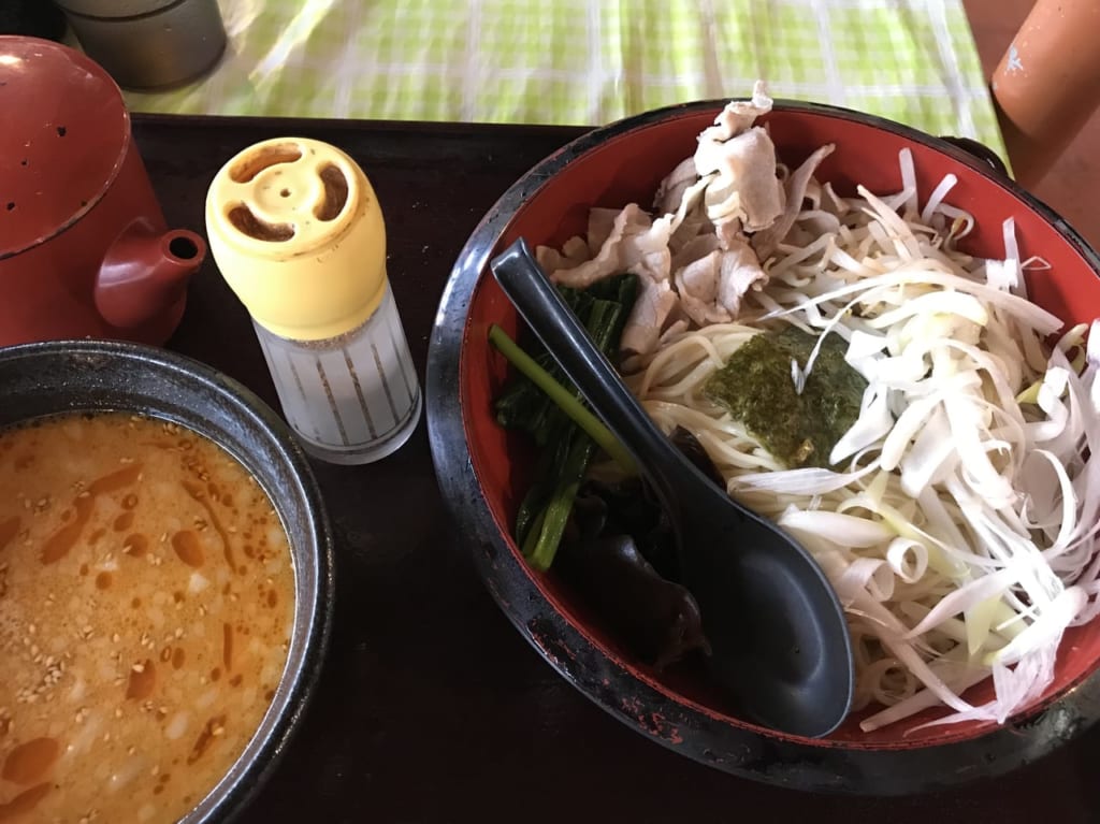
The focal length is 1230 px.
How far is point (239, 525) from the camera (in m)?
0.338
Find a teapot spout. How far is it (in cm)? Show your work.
Pixel: (147, 278)
Endpoints: (106, 322), (190, 231)
Apparent size = sqrt((190 - 106)^2 + (322 - 231)^2) = 124 px
Physical size ≈ 3.6 cm
Distance from the camera = focal length * physical size / apparent size = 1230 * 3.6 / 124 = 35.7 cm
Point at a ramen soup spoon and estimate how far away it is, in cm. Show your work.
Pixel: (714, 543)
Endpoints: (511, 247), (837, 723)
Apparent size = sqrt((837 - 511)^2 + (723 - 247)^2) = 577 px
Physical size ≈ 16.3 cm
Distance from the camera = focal length * physical size / apparent size = 1230 * 16.3 / 577 = 34.7 cm
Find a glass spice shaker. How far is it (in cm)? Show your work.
Pixel: (318, 293)
Endpoints: (263, 142), (375, 459)
Apparent size = sqrt((375 - 263)^2 + (459 - 142)^2) = 336 px
Physical size ≈ 8.9 cm
Distance from the camera = focal length * physical size / apparent size = 1230 * 8.9 / 336 = 32.6 cm
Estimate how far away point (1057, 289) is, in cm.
39.0
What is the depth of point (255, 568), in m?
0.333
